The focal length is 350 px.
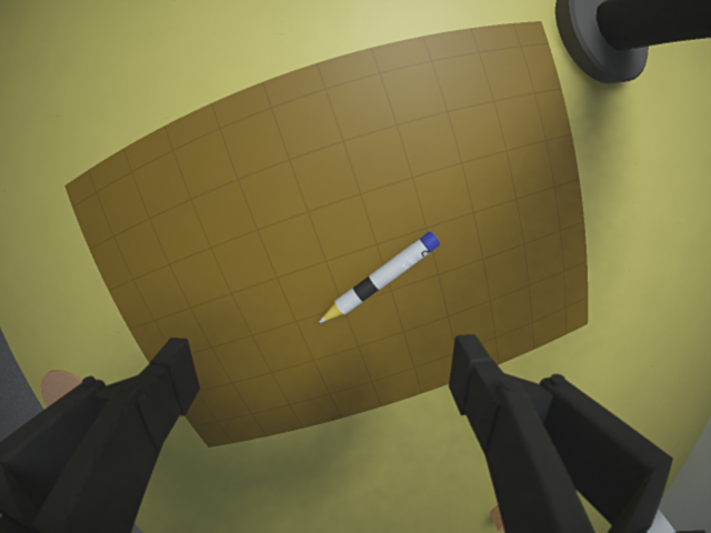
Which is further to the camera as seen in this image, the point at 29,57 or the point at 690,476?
the point at 690,476

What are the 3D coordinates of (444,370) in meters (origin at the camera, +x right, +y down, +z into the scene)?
(0.072, 0.084, 0.271)

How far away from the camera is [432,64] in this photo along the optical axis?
19.6cm

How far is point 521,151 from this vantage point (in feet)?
0.72

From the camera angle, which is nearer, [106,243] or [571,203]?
[106,243]

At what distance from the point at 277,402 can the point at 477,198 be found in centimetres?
21.8

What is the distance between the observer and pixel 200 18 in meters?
0.17

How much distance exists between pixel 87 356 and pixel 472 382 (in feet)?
1.03

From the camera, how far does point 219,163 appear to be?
0.674 ft

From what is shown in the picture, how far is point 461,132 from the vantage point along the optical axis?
212 millimetres

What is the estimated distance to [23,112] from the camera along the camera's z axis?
17.2 centimetres

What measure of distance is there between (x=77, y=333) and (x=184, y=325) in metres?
0.12

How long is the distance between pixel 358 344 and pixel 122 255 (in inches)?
7.36

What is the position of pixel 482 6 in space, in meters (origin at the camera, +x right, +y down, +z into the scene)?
(0.087, -0.178, 0.184)

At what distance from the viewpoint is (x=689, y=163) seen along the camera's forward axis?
0.23 meters

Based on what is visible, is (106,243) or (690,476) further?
(690,476)

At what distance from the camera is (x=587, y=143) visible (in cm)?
22.0
